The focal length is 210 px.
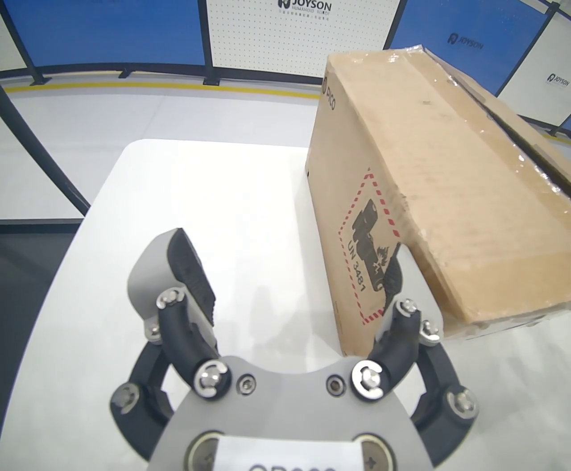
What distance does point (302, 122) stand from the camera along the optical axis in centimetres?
166.0

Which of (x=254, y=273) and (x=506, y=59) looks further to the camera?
(x=506, y=59)

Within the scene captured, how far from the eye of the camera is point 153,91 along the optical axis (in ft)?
5.310

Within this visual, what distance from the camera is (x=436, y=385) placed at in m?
0.070

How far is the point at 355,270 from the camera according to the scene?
0.181 m

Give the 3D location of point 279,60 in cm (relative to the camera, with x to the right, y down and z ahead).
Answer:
(-10.5, -146.3, 172.8)

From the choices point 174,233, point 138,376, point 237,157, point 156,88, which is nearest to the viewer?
point 138,376

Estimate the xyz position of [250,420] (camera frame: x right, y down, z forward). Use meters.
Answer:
(-0.011, 0.047, 0.052)

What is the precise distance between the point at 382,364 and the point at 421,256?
59 mm

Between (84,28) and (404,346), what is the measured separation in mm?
2584

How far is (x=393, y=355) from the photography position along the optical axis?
0.066 metres

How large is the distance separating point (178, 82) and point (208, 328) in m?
2.319

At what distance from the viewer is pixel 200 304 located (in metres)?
0.097

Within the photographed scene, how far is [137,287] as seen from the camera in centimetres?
8.0

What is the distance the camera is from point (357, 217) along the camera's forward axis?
0.173m

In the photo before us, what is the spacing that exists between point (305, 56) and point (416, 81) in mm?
2046

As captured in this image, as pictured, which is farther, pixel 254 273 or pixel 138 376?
pixel 254 273
